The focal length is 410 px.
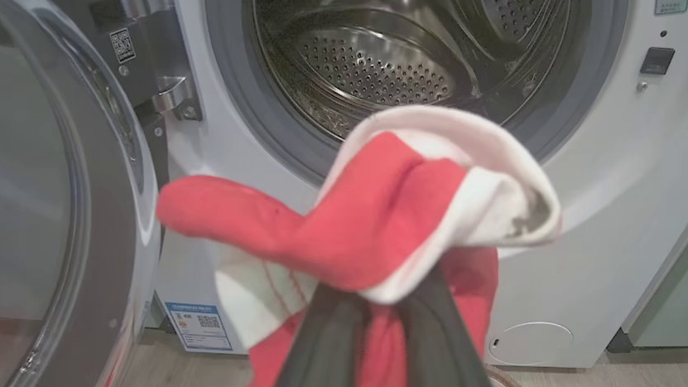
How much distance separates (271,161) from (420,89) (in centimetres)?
41.8

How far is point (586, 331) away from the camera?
51.7 centimetres

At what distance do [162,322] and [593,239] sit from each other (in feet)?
1.852

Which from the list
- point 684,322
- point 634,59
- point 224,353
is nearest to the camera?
point 634,59

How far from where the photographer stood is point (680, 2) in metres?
0.271

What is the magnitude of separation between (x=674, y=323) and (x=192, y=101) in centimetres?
63.8

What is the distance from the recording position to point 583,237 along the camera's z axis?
40.9 centimetres

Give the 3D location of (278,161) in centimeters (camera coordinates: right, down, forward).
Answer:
(-6.4, -3.3, 41.5)

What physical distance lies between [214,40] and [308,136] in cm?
12.8

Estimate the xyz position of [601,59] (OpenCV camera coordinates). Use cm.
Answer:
(21.1, -11.0, 30.6)

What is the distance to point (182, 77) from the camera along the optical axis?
1.194 feet

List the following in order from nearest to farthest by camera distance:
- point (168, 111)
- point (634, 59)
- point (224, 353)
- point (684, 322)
point (634, 59)
point (168, 111)
point (684, 322)
point (224, 353)

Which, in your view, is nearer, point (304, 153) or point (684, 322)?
point (304, 153)

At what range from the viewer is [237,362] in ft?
2.155

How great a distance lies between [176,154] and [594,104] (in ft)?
1.293

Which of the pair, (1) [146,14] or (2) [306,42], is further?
(2) [306,42]

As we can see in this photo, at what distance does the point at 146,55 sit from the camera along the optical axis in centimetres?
32.5

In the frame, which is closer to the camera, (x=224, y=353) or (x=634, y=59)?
(x=634, y=59)

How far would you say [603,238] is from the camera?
15.96 inches

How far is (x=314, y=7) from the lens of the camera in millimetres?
677

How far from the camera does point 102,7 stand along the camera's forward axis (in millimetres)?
280

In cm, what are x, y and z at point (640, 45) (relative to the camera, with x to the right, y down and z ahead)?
(24.0, -11.9, 29.6)

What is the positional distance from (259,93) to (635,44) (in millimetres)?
319
